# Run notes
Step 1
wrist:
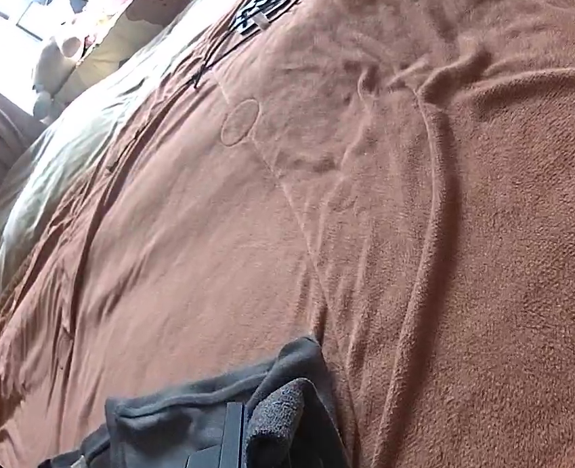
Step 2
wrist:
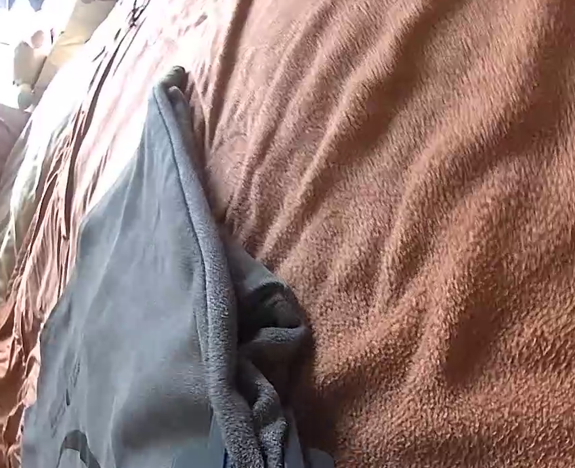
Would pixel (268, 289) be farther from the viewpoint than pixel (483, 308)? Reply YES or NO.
YES
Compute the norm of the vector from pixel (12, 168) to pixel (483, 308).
about 177 cm
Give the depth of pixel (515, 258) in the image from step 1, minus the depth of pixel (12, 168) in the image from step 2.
-128 cm
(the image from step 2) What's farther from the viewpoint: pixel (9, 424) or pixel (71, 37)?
pixel (71, 37)
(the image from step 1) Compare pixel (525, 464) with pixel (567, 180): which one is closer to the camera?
pixel (525, 464)
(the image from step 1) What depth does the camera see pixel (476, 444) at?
about 14 cm
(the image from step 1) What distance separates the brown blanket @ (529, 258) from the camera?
about 16 cm
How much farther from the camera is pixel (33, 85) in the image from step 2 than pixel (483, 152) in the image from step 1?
117 cm
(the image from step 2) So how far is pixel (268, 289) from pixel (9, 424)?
about 95 cm
